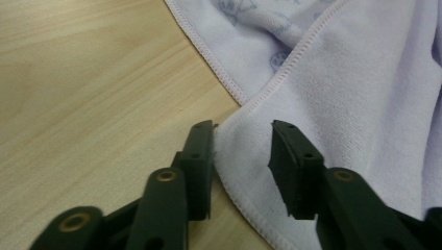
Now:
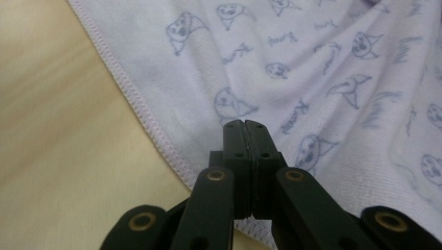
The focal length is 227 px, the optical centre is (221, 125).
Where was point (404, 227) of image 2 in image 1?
on the gripper
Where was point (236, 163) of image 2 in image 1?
on the gripper
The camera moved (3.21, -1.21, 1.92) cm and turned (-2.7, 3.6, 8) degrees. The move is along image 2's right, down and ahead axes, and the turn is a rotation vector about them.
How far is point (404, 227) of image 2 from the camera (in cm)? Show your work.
In image 1: it moves with the camera, so can't triangulate
Depth by eye: about 5.4 cm
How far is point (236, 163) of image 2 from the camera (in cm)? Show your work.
In image 1: it moves with the camera, so can't triangulate
Depth by eye: about 7.7 cm
